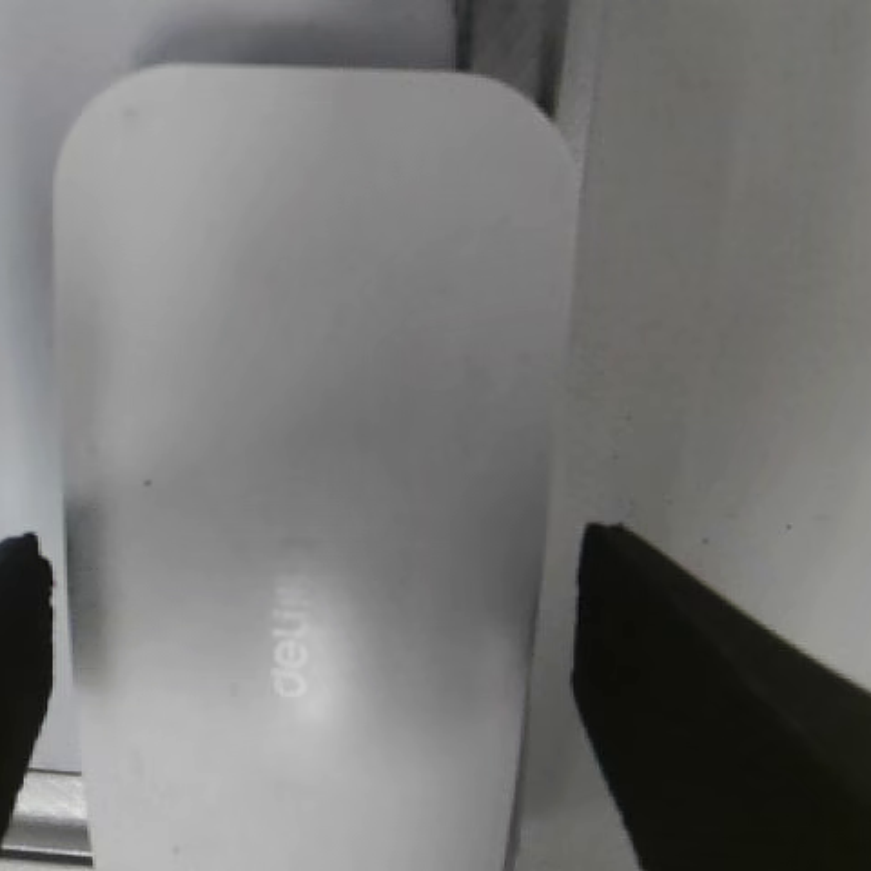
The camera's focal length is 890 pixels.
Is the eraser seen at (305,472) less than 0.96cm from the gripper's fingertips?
No
